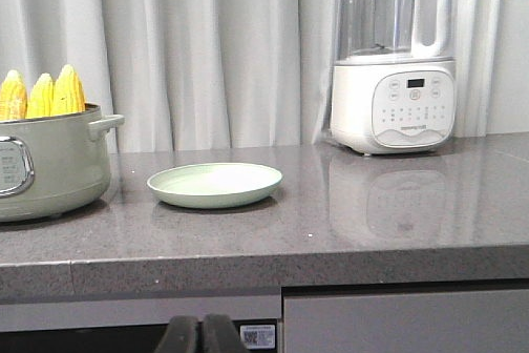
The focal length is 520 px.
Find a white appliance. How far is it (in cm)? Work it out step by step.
Position in the image: (394, 83)
Edges: (334, 71), (453, 71)
Apparent span = 453 - 334 = 119 px
Real span ≈ 20.7 cm
Distance from the camera = focal length · real span / apparent span = 520 · 20.7 / 119 = 90.5 cm
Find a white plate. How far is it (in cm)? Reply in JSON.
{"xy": [199, 185], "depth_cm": 79.8}
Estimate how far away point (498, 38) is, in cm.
107.4
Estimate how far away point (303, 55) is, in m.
1.10
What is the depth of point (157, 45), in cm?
107.2
